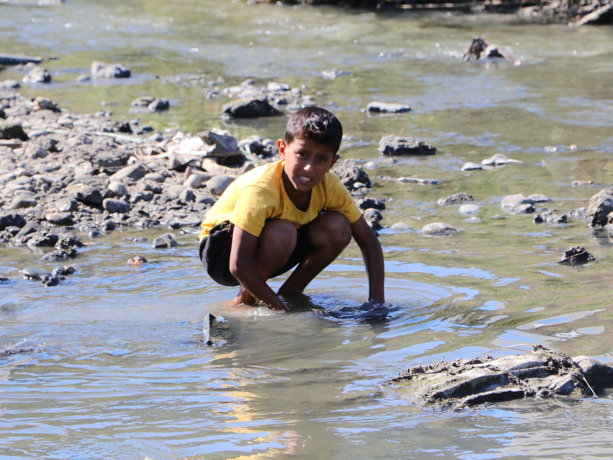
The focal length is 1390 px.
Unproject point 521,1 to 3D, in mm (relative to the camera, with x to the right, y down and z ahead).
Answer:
(5950, -6313, 38466)

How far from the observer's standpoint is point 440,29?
30343mm

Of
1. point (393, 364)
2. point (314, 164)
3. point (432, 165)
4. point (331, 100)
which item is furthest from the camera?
point (331, 100)

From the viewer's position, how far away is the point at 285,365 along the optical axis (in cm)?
494

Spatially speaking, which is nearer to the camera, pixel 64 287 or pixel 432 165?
pixel 64 287

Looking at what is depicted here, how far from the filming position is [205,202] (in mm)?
10235

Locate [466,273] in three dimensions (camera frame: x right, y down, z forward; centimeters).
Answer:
(82, 22, 713)

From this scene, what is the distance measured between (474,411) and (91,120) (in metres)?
12.1

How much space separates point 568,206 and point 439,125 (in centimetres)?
572

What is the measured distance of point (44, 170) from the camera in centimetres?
1131

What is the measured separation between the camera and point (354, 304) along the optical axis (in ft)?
21.8

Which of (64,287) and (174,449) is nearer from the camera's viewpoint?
(174,449)

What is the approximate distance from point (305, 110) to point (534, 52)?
18.7m

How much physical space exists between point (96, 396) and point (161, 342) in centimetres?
125

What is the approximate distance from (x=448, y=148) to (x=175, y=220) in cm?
439

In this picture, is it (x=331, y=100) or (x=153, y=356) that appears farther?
(x=331, y=100)

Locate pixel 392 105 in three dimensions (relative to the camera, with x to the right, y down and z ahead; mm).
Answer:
(1021, -1489, 16609)

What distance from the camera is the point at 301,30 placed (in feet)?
102

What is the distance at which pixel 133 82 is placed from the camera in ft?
71.2

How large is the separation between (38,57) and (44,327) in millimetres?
20780

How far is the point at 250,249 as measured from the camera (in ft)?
20.1

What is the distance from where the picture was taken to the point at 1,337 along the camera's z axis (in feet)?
18.6

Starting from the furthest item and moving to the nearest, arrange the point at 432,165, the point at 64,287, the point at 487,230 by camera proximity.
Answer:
the point at 432,165, the point at 487,230, the point at 64,287
